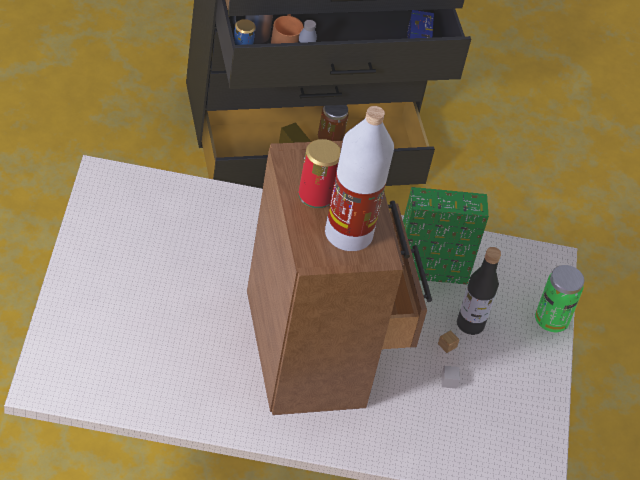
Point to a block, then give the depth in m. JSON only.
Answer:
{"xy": [450, 377], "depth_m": 3.423}

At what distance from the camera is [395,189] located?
4969 mm

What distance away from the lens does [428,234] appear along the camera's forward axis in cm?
350.4

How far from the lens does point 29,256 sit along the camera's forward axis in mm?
4633

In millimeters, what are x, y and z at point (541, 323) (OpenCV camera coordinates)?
(461, 174, 3565)

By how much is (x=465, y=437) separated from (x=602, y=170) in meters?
1.938

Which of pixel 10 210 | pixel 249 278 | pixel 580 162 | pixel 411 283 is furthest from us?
pixel 580 162

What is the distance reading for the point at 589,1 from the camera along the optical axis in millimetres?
5626

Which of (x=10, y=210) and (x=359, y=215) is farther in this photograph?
(x=10, y=210)

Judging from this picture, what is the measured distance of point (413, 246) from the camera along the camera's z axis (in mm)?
3382

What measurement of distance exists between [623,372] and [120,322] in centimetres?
172.4

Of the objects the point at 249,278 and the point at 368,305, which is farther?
the point at 249,278

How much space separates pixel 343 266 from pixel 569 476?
5.194 ft

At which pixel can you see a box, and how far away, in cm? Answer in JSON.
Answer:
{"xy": [446, 231], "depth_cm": 349.7}

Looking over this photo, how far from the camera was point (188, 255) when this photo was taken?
358.0cm

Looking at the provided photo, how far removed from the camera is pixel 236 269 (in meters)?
3.572

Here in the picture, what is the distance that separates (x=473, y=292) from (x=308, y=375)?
0.410 meters

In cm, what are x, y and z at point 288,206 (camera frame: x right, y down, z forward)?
(-5.7, -6.1, 312.1)

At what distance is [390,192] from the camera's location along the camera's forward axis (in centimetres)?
495.8
